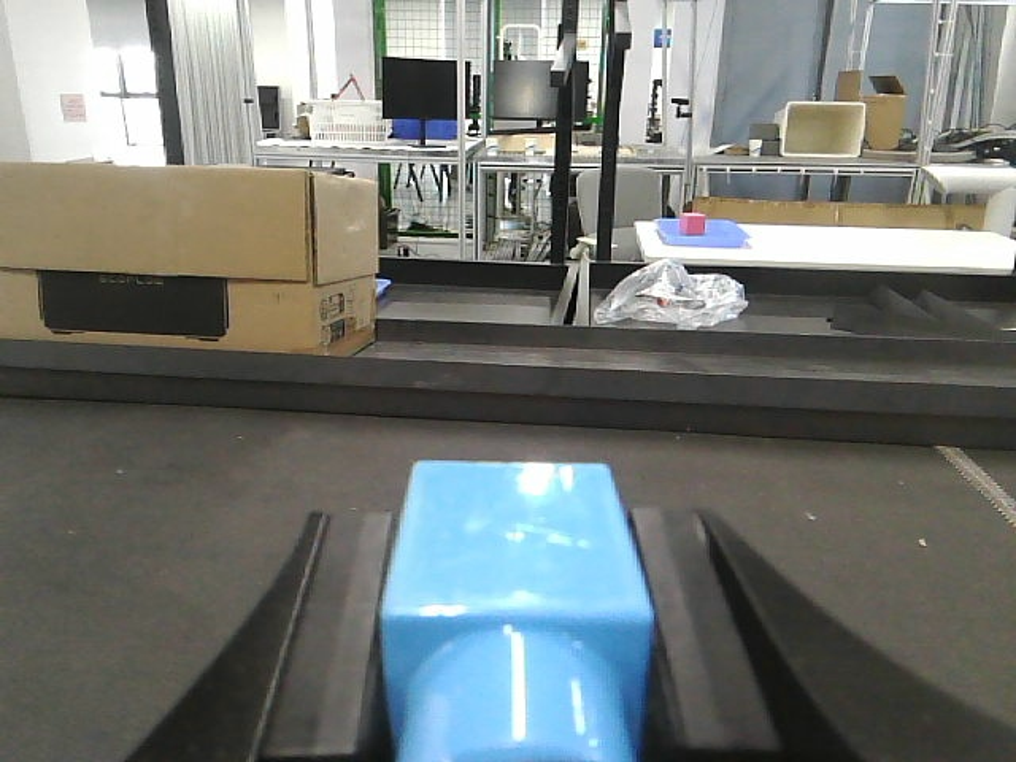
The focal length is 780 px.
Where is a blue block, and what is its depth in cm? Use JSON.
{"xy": [516, 596], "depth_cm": 8.6}
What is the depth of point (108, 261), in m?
0.92
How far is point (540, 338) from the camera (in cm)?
112.9
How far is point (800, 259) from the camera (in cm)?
182.8
